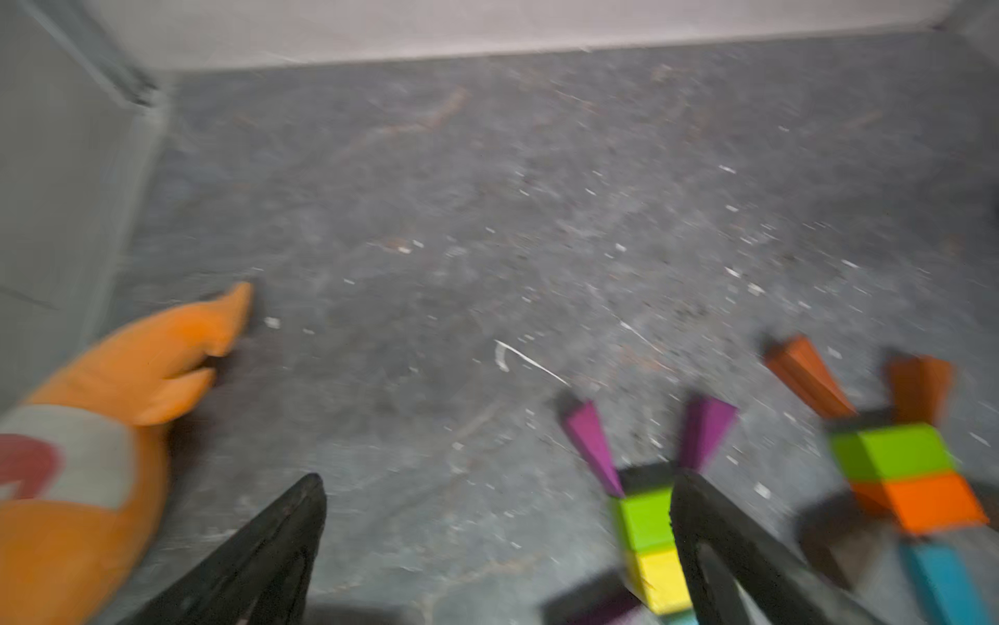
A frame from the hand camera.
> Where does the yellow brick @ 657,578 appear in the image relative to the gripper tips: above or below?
below
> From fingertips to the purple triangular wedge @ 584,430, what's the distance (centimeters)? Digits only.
17.3
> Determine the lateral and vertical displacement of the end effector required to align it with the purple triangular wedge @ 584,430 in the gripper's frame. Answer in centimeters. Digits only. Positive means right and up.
[6.3, -10.5]
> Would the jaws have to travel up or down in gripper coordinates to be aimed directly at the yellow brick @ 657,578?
down
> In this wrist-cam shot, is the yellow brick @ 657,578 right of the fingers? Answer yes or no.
yes
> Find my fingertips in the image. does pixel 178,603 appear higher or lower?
lower
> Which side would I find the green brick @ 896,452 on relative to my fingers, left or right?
right
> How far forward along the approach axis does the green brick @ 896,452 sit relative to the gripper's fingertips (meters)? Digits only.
0.117
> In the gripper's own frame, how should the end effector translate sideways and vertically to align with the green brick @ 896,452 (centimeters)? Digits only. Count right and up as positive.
[29.2, -12.1]
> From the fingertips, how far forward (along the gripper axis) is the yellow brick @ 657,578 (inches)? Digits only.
2.3
